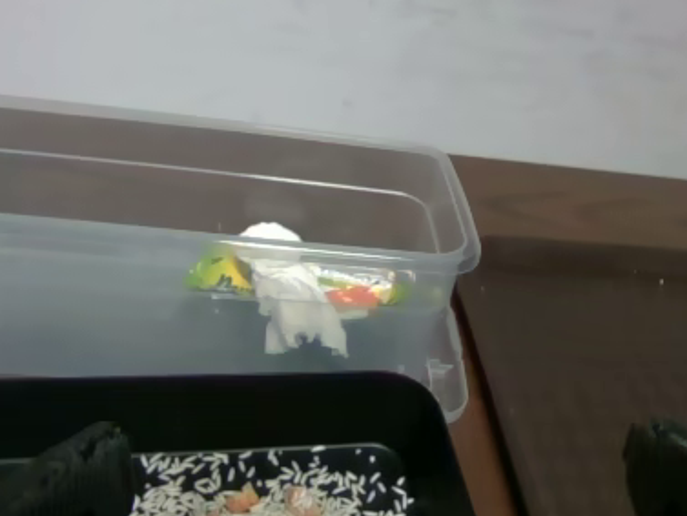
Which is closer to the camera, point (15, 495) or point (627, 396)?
point (15, 495)

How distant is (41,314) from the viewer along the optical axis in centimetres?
27.4

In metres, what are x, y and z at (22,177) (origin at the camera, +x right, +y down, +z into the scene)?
(-0.194, -0.049, 0.368)

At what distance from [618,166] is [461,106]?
189mm

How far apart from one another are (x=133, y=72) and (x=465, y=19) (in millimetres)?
313

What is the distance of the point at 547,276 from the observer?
1.414 feet

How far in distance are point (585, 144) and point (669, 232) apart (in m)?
0.135

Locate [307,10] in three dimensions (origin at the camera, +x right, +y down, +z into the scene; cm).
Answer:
(-3.2, -22.4, 53.1)

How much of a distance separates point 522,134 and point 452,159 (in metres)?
0.077

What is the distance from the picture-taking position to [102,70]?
0.559 meters

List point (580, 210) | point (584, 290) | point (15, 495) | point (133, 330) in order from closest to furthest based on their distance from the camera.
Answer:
point (15, 495), point (133, 330), point (584, 290), point (580, 210)

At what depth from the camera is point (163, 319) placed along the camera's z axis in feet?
0.898

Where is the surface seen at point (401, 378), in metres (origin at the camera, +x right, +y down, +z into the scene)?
(0.027, 0.055, 0.274)

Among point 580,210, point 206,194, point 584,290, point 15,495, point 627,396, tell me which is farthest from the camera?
point 580,210

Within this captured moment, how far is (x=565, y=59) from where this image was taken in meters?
0.555

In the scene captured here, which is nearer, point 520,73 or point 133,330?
point 133,330

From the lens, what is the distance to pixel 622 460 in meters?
0.297

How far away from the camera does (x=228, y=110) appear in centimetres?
58.0

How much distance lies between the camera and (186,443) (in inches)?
10.80

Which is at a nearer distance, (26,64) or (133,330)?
(133,330)

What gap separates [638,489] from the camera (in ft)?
0.303

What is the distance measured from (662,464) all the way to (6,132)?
0.377m

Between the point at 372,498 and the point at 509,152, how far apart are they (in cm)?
43.5
